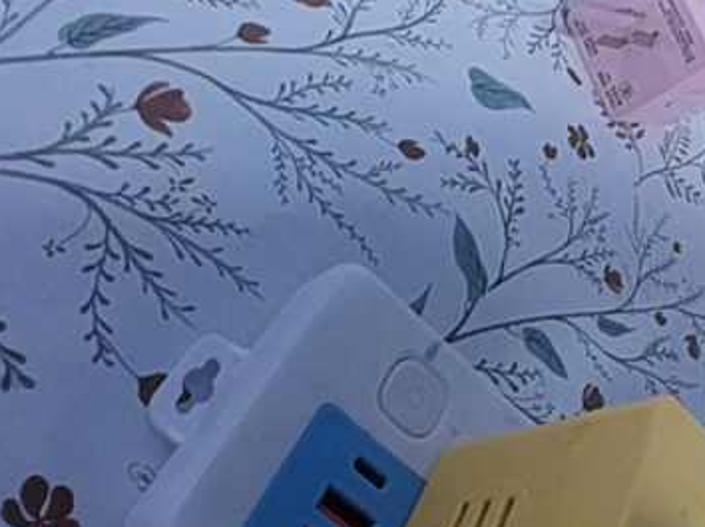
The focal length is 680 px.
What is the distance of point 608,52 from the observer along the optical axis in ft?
0.905

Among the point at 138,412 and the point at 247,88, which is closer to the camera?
the point at 138,412

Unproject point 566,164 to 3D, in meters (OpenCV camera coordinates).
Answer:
(0.083, -0.039, 0.254)

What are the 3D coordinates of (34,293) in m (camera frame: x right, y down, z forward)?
(-0.070, 0.006, 0.139)

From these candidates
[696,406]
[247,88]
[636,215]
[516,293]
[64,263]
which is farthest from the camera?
[636,215]

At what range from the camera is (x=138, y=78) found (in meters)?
0.170

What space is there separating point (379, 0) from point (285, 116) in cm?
7.0

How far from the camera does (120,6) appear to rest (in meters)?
0.174

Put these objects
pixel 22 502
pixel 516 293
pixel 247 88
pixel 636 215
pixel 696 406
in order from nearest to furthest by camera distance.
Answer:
pixel 22 502, pixel 247 88, pixel 516 293, pixel 696 406, pixel 636 215

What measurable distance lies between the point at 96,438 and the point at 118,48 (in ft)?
0.330

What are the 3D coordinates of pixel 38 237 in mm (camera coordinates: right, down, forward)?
(-72, -6, 144)

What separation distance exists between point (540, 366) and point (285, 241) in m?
0.093

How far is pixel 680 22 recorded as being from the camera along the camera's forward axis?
245mm

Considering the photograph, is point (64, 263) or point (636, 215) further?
point (636, 215)

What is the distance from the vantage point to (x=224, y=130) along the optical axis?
0.179m

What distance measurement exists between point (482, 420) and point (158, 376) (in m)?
0.075

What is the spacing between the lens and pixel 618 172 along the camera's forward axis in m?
0.273

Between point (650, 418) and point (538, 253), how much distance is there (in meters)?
0.136

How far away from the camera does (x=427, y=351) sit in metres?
0.150

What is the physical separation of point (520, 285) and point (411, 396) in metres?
0.088

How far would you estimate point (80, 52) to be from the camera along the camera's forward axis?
0.537ft

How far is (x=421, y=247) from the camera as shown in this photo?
0.658 feet
